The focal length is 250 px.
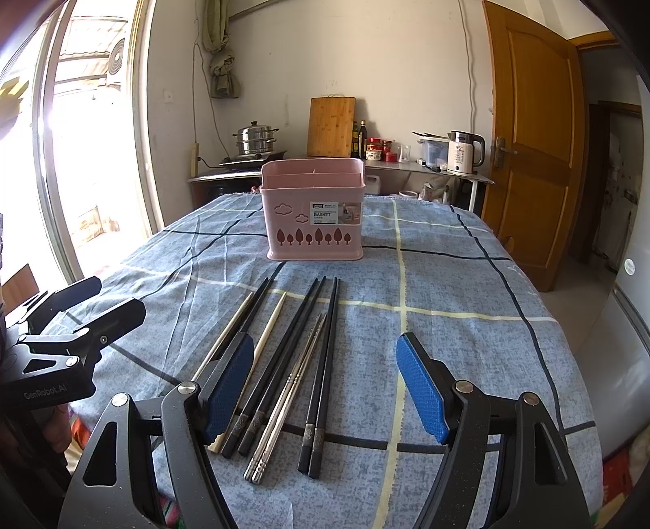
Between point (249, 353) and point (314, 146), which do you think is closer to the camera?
point (249, 353)

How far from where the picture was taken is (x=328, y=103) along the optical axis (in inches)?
54.36

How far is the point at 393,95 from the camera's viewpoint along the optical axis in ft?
4.206

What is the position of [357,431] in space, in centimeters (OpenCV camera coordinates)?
(2.4, 11.2, 15.0)

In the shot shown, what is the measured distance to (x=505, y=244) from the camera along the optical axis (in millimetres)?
1274

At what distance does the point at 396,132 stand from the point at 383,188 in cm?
40.3

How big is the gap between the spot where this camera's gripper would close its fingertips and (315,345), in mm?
102

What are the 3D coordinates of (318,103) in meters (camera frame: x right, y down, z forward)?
(-0.036, -1.135, 1.398)

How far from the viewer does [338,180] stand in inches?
13.85

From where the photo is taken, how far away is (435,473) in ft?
0.373

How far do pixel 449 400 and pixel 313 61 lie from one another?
1910 millimetres

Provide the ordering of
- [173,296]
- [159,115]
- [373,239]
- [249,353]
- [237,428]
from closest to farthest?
1. [249,353]
2. [237,428]
3. [173,296]
4. [373,239]
5. [159,115]

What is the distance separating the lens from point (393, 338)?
227 millimetres

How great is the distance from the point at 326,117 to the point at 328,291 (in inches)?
60.49

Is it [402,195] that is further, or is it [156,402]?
[402,195]

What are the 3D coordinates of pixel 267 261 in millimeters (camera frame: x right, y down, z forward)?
(-83, -18, 364)

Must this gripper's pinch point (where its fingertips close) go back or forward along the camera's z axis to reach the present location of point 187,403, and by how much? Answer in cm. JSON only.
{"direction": "back", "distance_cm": 6.7}

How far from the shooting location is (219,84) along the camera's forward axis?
131.5cm

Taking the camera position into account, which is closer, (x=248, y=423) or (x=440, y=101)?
(x=248, y=423)

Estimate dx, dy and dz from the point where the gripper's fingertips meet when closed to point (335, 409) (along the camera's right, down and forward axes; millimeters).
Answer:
(8, 65, 38)

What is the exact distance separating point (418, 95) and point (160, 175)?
1.680m

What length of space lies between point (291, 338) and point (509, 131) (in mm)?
1525

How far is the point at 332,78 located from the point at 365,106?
0.307 metres

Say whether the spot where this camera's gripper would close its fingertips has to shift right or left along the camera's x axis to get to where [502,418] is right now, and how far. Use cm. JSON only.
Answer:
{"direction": "right", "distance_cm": 5.7}

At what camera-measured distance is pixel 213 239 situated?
0.434 m

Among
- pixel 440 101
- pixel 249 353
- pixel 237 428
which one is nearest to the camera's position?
pixel 249 353

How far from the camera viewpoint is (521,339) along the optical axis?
0.659ft
